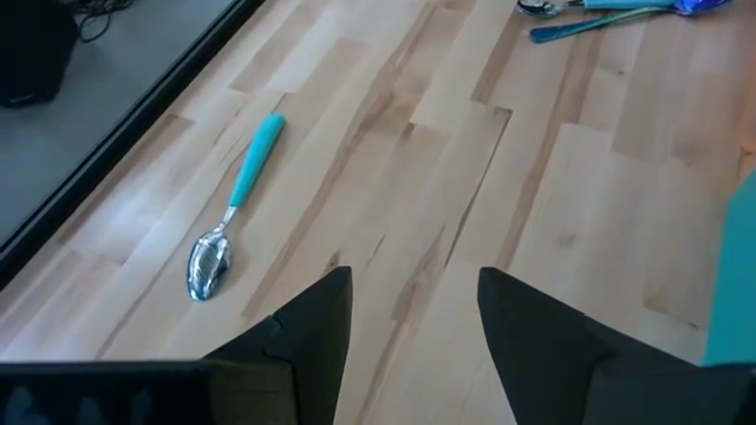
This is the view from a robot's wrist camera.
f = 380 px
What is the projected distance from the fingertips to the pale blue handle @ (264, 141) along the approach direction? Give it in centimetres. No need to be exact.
27 centimetres.

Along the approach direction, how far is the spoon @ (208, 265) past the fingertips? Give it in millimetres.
185 millimetres.

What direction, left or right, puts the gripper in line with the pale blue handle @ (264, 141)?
Left.

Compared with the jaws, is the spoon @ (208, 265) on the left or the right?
Left.

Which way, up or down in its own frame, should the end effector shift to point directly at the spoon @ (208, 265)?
Down.

